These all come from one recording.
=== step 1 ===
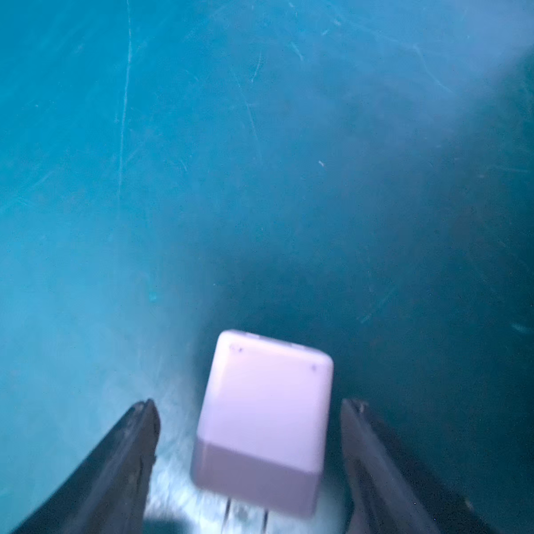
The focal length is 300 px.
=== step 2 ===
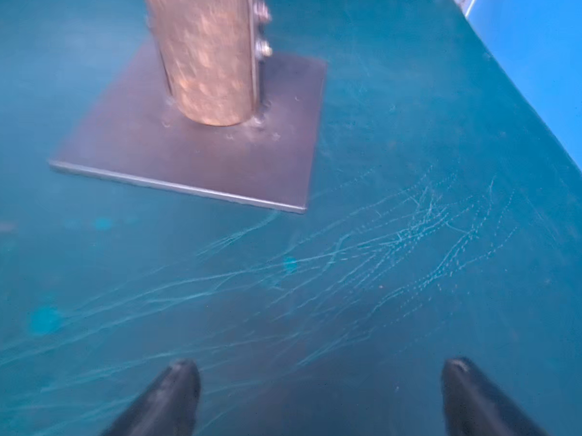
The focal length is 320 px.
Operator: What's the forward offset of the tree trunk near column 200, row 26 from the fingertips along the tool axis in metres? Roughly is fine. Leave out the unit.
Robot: 0.13
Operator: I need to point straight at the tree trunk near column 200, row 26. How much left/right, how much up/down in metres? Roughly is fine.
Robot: left: 0.06, up: 0.09
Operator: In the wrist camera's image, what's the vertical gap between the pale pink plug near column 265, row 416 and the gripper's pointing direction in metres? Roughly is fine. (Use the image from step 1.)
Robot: up: 0.01
